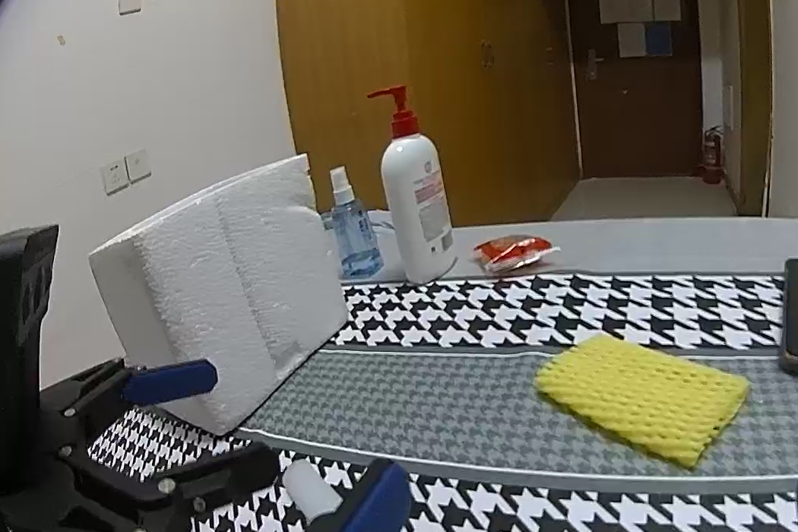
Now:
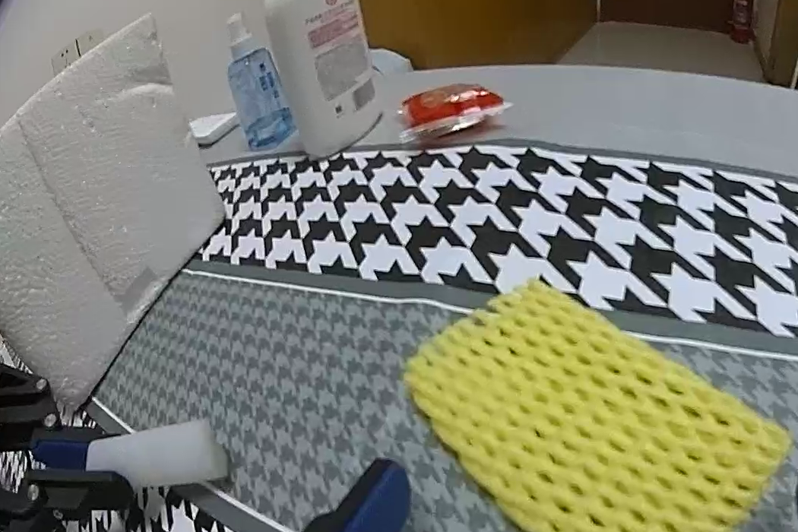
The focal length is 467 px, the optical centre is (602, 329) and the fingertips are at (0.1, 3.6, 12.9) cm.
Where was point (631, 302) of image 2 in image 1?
[654, 344]
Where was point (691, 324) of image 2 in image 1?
[689, 350]
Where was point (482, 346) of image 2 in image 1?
[578, 362]
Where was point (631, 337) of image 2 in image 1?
[655, 353]
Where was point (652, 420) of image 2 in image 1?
[673, 383]
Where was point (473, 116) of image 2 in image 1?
[533, 256]
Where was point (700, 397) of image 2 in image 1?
[697, 370]
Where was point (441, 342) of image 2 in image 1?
[550, 365]
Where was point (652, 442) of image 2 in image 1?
[674, 392]
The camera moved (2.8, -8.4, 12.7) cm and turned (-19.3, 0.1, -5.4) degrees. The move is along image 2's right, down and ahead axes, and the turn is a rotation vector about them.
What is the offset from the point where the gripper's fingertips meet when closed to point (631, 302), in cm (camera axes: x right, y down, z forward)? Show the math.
Match in image 1: (654, 344)
Lens distortion: small
With the camera's turn undone = (654, 344) rotated by (19.3, -0.1, 5.4) degrees = (662, 188)
Shift in y = 188 − 302 = -114 px
Pixels from centre = 188 − 329 = -141 px
Depth = (focal length × move down − pixels from centre × move ahead) / shift = (467 × (-8.4) − (-141) × 12.7) / (-114) = (-3922.8 − (-1790.7)) / (-114) = -2132.1 / (-114) = 18.7 cm
Right of the camera = (x − centre x) × depth / focal length = (631 − 602) × 18.7 / 467 = 1.2 cm
Down from the camera = (y − centre y) × depth / focal length = (302 − 329) × 18.7 / 467 = -1.1 cm
Offset = (right, down, depth) − fingertips = (1.2, -1.1, 18.7) − (0.1, 3.6, 12.9) = (1.1, -4.7, 5.8) cm
Between the fingers? no
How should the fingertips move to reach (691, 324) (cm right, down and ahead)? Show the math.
Match in image 1: (689, 350)
Lens distortion: small
With the camera's turn undone = (689, 350) rotated by (19.3, -0.1, 5.4) degrees = (697, 198)
Shift in y = 198 − 324 = -126 px
Pixels from centre = 198 − 329 = -131 px
Depth = (focal length × move down − pixels from centre × move ahead) / shift = (467 × (-8.4) − (-131) × 12.7) / (-126) = (-3922.8 − (-1663.7)) / (-126) = -2259.1 / (-126) = 17.9 cm
Right of the camera = (x − centre x) × depth / focal length = (691 − 602) × 17.9 / 467 = 3.4 cm
Down from the camera = (y − centre y) × depth / focal length = (324 − 329) × 17.9 / 467 = -0.2 cm
Offset = (right, down, depth) − fingertips = (3.4, -0.2, 17.9) − (0.1, 3.6, 12.9) = (3.3, -3.8, 5.0) cm
Between the fingers? no
